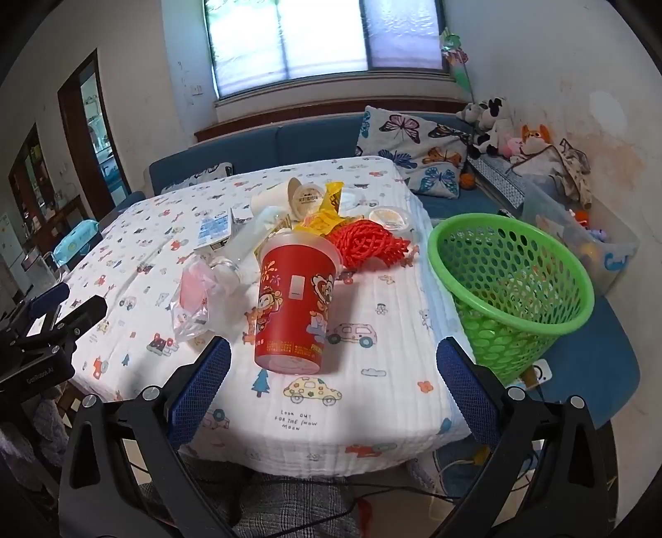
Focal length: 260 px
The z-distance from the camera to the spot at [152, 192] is 1550 mm.
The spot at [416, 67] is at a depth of 1550 mm.
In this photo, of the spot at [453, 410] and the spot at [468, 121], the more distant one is the spot at [468, 121].
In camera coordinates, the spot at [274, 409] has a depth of 193 mm.
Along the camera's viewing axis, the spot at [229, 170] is 1384 mm out.
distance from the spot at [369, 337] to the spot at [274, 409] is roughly 113 mm
